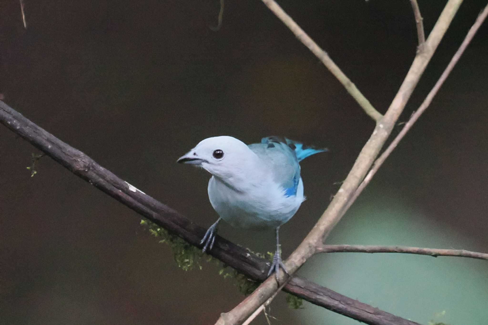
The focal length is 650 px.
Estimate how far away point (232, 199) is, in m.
0.394
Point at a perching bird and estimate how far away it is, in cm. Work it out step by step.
Position in the image: (252, 182)
Endpoints: (199, 143), (292, 215)
Size in the image = √((292 - 199)² + (215 - 143)²) = 118 px
Actual size ≈ 7.2 cm
Distance = focal length · actual size / size in the image = 650 · 7.2 / 118 = 39.7 cm
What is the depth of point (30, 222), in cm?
58.1
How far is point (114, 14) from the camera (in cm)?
57.9
